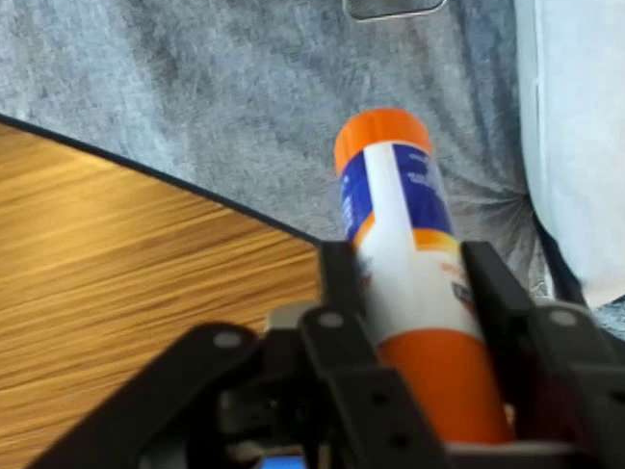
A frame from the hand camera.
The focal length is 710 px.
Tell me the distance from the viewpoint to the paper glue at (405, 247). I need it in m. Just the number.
0.155
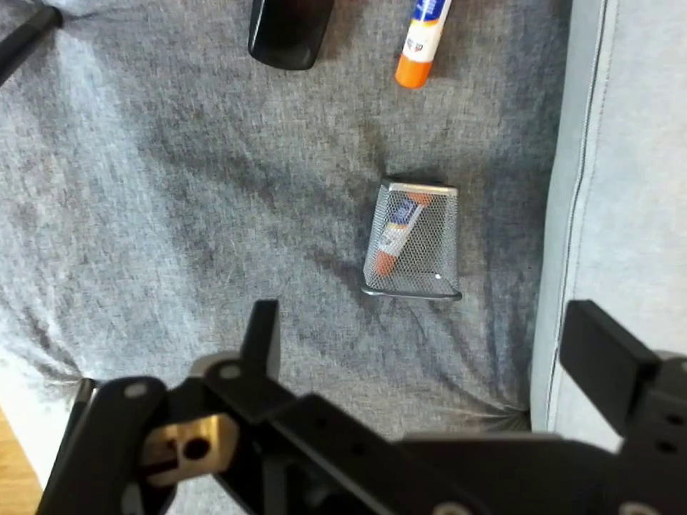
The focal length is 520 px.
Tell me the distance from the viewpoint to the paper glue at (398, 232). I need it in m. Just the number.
0.548
